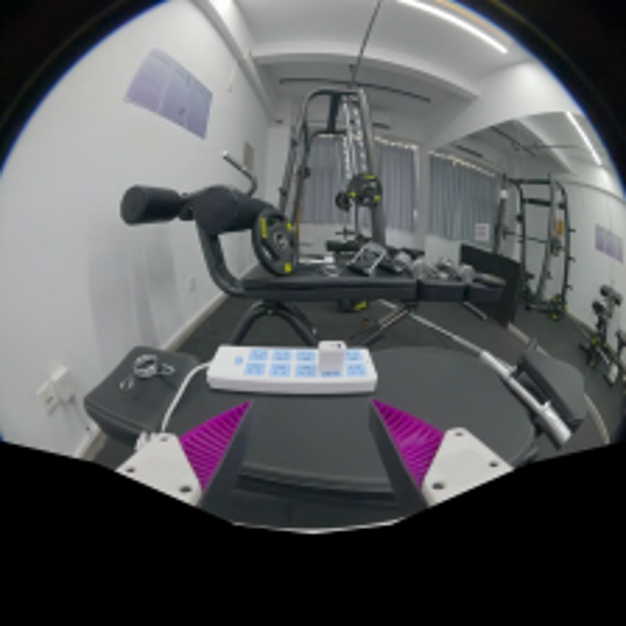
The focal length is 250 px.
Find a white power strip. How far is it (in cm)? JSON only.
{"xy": [331, 367], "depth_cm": 40.9}
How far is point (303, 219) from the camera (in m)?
4.350
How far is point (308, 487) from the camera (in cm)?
24.1
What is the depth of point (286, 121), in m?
3.152
